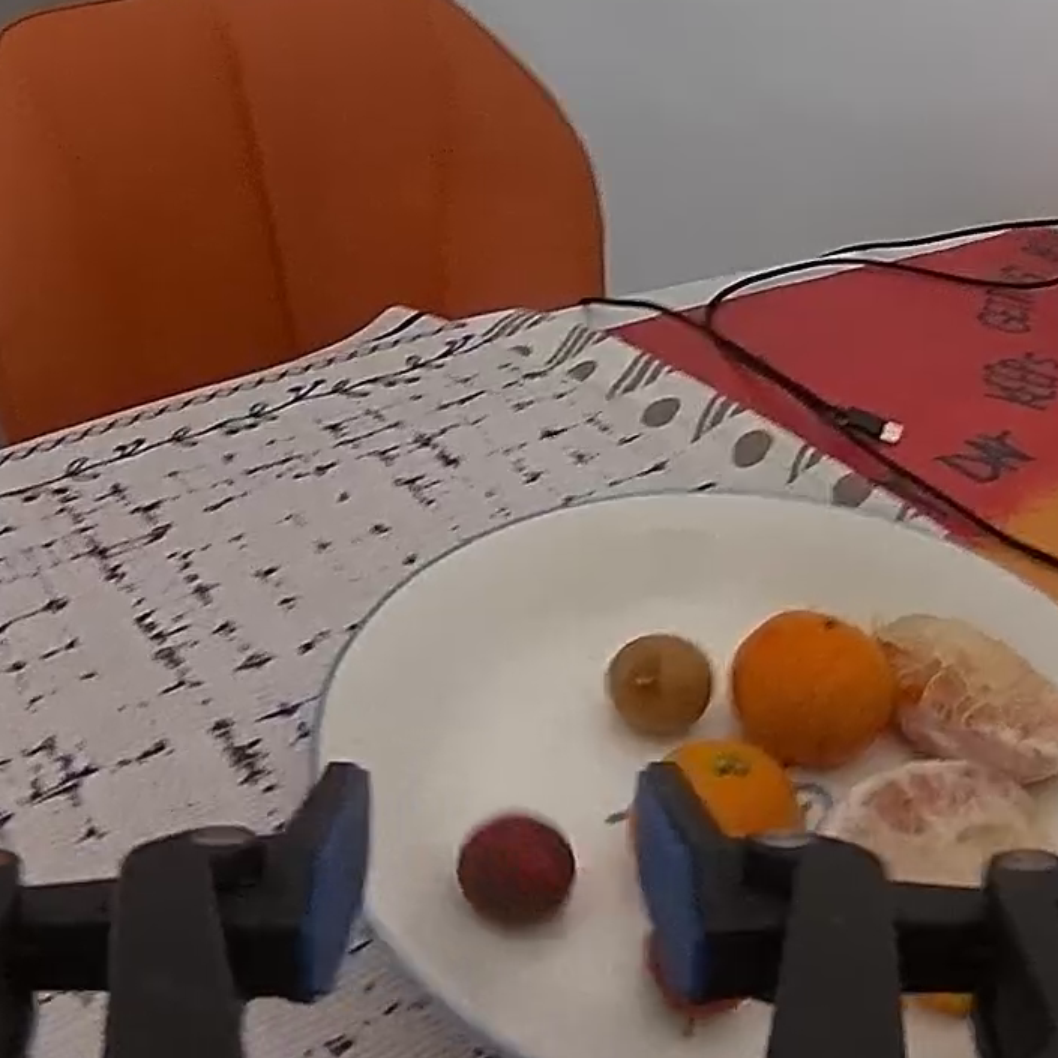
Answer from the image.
For the small orange fruit located at (815, 677) to end up at the small brown fruit located at (656, 677), does it shift right or left?
Left.
Toward the plate located at (464, 691): must the small brown fruit located at (656, 677) shift left or right in the frame?
Left.
When the small orange fruit located at (815, 677) is moved to the dark red fruit located at (515, 868), does it go right or left in the photo?
Left.
